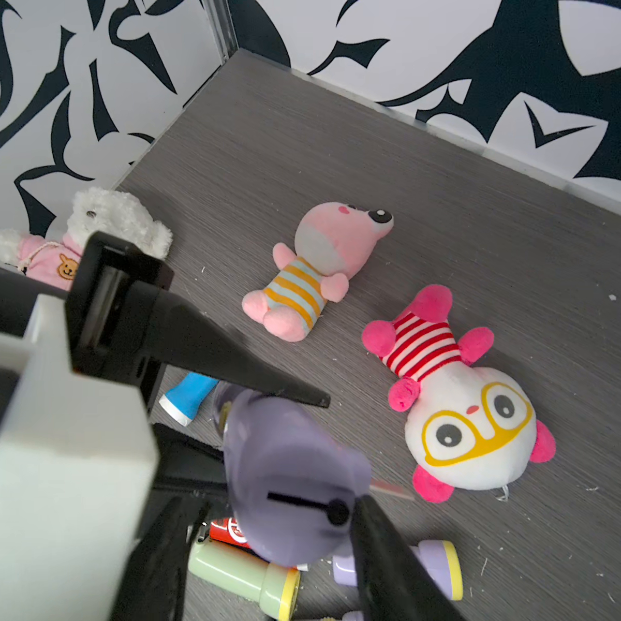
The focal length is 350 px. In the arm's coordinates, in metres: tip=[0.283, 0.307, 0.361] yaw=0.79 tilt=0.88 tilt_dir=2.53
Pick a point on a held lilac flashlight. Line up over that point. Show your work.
Held lilac flashlight: pixel (283, 472)
Spot straight below the gripper: (280, 511)
Gap right in the image ≈ 0.001 m
Gap up in the image ≈ 0.008 m
Image right, in the arm's axes = (cos(yaw), sin(yaw)) = (cos(0.79), sin(0.79)) = (0.704, 0.710)
Image up, in the arm's axes = (-sin(yaw), cos(yaw)) = (-0.710, 0.704)
Move = gap right × image right + gap up × image up = 0.001 × (0.704, 0.710) + 0.008 × (-0.710, 0.704) = (-0.005, 0.006) m
New position = tip + move = (0.283, 0.307) + (-0.005, 0.006) = (0.278, 0.313) m
Distance to move = √((-0.005)² + 0.006²) = 0.008 m
Lined up before moving (within 0.02 m)? 0.008 < 0.02, so yes
